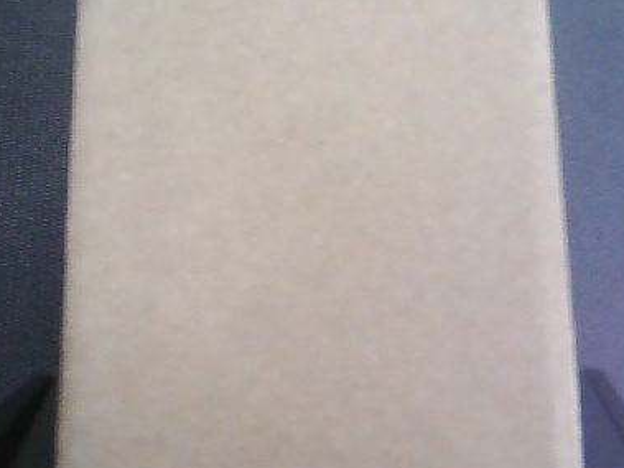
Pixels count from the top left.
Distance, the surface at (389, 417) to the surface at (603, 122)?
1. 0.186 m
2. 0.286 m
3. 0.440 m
3
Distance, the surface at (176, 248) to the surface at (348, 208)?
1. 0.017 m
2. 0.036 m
1
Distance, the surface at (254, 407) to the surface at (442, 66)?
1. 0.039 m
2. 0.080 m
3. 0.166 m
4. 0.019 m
1
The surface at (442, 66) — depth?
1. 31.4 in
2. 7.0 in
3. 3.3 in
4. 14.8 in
3
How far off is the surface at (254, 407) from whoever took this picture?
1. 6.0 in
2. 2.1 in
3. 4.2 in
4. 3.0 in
4
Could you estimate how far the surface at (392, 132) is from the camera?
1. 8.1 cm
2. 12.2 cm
1
